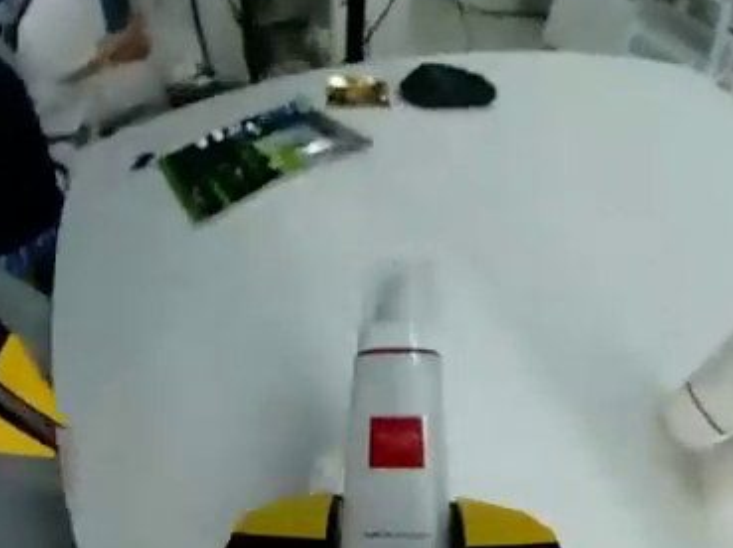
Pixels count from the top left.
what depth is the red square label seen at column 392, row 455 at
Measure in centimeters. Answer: Looks like 10.7 centimeters.
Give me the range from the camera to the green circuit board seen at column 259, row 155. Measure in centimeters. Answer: It's 32.3 centimeters away.
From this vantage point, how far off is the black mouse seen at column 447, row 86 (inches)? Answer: Looks like 15.1 inches.
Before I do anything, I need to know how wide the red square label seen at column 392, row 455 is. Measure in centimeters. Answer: Looks like 1.4 centimeters.
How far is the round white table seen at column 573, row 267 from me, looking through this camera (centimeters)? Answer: 28.2 centimeters or so.
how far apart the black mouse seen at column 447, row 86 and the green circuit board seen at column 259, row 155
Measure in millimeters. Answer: 201 millimeters
